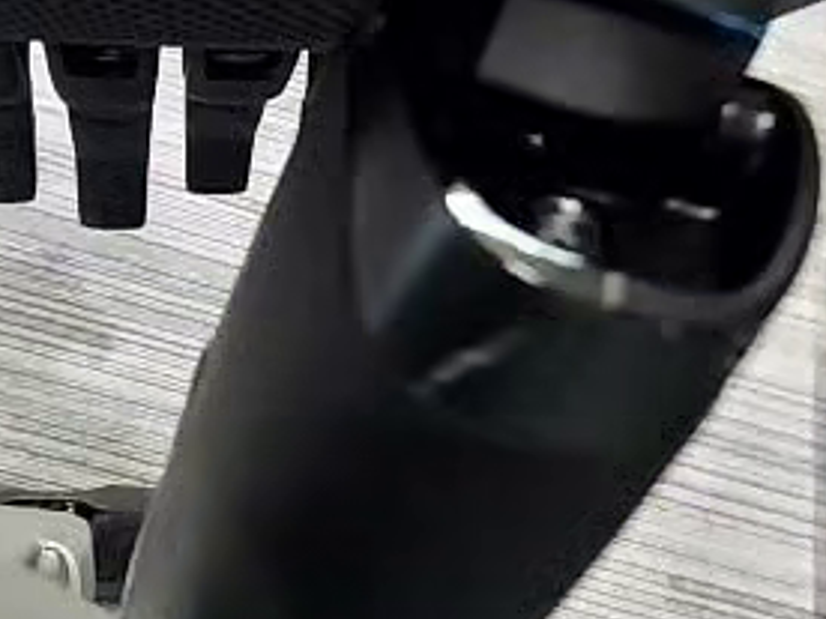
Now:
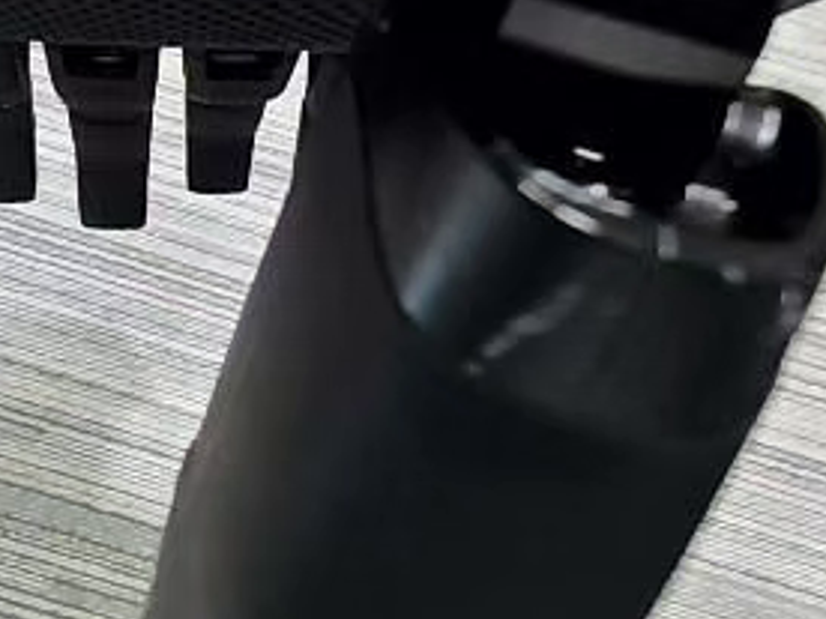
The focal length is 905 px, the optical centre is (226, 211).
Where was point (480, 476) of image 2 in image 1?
on the gripper
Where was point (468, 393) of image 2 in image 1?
on the gripper
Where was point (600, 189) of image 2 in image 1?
on the gripper
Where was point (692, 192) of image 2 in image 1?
on the gripper
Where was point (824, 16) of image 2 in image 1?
out of view
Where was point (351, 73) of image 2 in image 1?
on the gripper
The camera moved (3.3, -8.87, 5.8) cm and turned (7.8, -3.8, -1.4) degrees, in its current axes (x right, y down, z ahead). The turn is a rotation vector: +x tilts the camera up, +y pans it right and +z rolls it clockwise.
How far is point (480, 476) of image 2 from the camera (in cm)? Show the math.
In image 1: it moves with the camera, so can't triangulate
Depth by eye ≈ 6.2 cm
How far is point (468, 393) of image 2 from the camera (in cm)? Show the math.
In image 1: it moves with the camera, so can't triangulate
Depth by eye ≈ 5.9 cm
